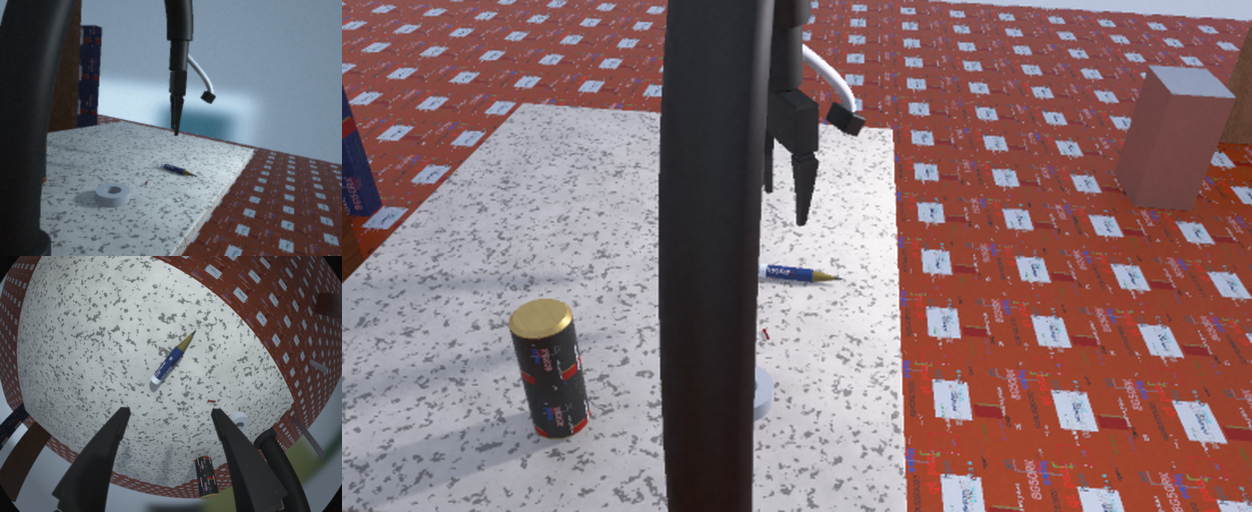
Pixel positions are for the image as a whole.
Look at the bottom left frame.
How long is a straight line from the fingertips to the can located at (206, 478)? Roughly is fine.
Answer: That's about 29 cm.
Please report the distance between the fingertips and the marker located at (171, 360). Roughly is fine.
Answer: The fingertips are 9 cm from the marker located at (171, 360).
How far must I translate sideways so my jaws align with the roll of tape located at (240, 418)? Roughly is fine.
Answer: Something like 15 cm to the right.
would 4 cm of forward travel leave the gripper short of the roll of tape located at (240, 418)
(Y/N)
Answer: Y
